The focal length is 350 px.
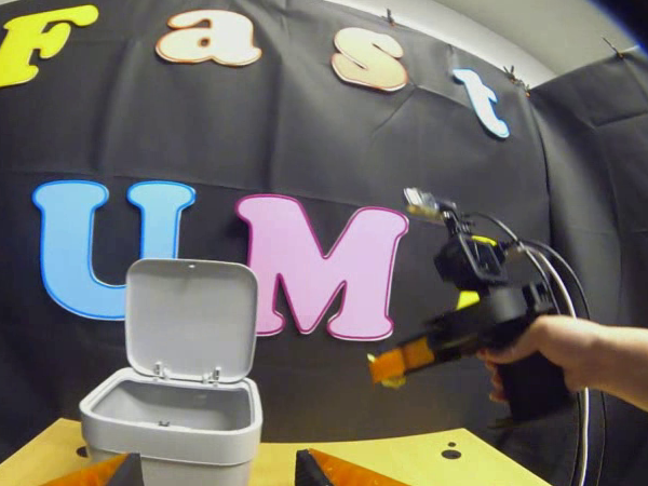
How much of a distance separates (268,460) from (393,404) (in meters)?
0.344

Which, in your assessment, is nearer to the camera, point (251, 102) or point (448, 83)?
point (251, 102)

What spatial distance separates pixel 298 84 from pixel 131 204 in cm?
47.0

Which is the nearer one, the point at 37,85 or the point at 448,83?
the point at 37,85

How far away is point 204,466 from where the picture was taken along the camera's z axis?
0.265 meters

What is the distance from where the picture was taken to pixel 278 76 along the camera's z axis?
2.274ft

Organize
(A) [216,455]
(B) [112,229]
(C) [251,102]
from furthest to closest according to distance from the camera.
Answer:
(C) [251,102] > (B) [112,229] > (A) [216,455]

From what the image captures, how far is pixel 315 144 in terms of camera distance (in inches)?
27.95

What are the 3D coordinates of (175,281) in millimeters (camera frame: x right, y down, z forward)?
(-210, 60, 454)

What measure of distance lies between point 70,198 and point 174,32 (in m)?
0.519

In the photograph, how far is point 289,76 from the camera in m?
0.701

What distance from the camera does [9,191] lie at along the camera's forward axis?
49.0 cm

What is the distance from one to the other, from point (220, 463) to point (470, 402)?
0.820 meters

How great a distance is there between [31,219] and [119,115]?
1.024 ft

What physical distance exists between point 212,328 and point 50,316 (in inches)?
15.77

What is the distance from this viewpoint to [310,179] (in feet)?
2.300

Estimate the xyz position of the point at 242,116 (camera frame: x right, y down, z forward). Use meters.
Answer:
(-0.151, -0.306, 0.669)

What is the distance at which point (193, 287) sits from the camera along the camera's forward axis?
463mm

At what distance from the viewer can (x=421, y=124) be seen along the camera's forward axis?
80.0 centimetres

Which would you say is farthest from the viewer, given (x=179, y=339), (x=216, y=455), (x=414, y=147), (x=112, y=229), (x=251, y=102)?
(x=414, y=147)

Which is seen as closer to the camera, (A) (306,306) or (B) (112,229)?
(B) (112,229)

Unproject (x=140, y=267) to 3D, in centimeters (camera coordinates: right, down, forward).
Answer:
(-25.7, 3.5, 43.7)

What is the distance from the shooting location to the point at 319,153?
2.330 ft
